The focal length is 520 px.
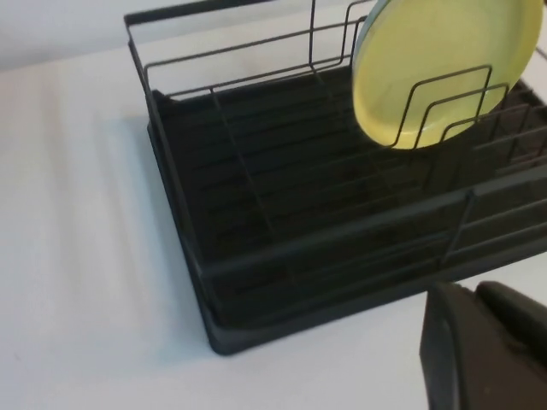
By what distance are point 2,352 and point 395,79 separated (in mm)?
419

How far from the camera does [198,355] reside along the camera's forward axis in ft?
1.44

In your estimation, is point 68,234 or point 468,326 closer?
point 468,326

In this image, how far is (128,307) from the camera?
1.543 feet

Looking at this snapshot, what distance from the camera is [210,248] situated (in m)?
0.48

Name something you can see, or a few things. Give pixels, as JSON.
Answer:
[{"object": "rack", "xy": [257, 325]}]

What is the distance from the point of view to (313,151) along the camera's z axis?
54.8cm

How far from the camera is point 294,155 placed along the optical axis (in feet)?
1.79

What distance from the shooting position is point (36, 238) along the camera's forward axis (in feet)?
1.72

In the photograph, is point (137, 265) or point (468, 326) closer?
point (468, 326)

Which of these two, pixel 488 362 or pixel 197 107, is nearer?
pixel 488 362

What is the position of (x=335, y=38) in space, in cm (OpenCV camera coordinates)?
(7.8, -22.3, 67.7)

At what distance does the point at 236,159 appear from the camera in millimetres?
550

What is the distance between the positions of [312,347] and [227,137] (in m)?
0.25

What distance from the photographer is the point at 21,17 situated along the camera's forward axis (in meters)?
0.63

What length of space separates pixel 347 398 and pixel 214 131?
0.32 metres

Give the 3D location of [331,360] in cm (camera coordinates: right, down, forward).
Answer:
(4.6, 12.3, 42.9)

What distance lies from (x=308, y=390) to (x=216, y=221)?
0.588 ft
